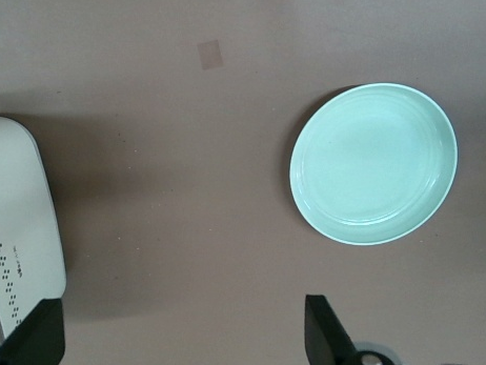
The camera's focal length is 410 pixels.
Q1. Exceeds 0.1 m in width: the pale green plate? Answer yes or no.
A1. Yes.

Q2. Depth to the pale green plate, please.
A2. Approximately 0.489 m.

